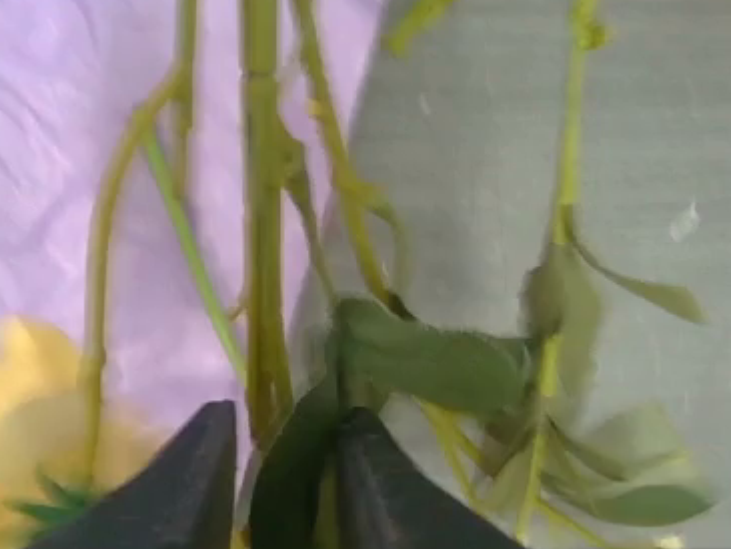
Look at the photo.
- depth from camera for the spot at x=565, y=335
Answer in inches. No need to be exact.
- Somewhere near 13 inches.
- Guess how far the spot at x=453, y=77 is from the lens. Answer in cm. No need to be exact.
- Looks like 30 centimeters.
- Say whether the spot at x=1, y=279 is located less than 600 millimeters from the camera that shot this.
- Yes
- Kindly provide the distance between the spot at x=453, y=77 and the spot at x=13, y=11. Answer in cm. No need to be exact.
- Just about 14 centimeters.
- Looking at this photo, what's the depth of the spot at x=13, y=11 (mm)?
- Somewhere near 274 millimeters.
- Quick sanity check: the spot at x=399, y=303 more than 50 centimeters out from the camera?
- No
